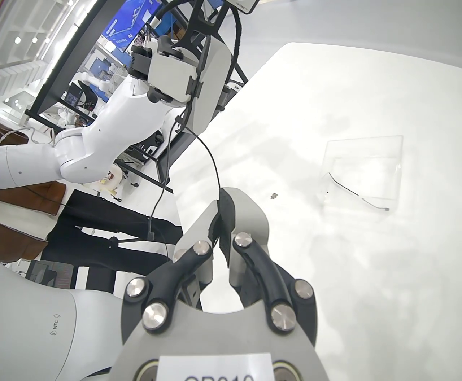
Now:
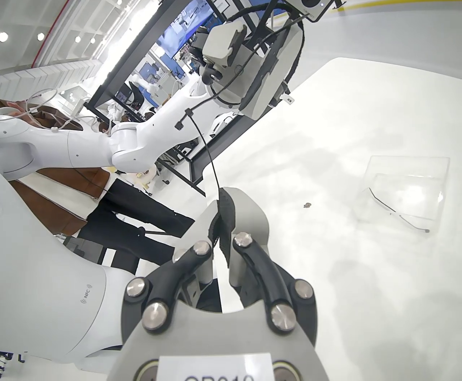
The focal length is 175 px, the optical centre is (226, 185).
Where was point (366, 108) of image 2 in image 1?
[321, 93]
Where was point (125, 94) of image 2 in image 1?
[76, 94]
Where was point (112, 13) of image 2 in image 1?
[54, 9]
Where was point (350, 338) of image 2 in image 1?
[326, 322]
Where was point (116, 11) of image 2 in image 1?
[58, 7]
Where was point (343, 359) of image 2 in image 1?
[321, 343]
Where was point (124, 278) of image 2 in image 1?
[96, 300]
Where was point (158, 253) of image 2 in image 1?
[135, 262]
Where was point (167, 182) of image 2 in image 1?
[136, 184]
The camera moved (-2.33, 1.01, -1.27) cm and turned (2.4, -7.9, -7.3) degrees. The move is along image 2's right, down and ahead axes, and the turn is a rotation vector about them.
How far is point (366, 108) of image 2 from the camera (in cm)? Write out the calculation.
Same point in image 1: (321, 93)
Lens distortion: too large to triangulate
Estimated depth ≈ 35.8 cm
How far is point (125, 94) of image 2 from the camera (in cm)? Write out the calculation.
Same point in image 1: (76, 94)
Lens distortion: too large to triangulate
Estimated depth ≈ 233.7 cm
